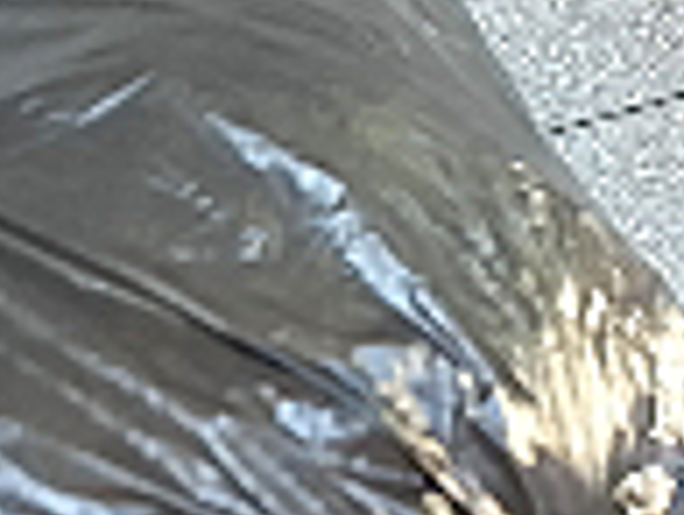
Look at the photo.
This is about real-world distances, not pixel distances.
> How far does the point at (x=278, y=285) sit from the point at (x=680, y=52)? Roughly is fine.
105 cm
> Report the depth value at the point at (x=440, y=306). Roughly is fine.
12 cm
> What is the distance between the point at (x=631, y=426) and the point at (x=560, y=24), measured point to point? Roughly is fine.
91 cm
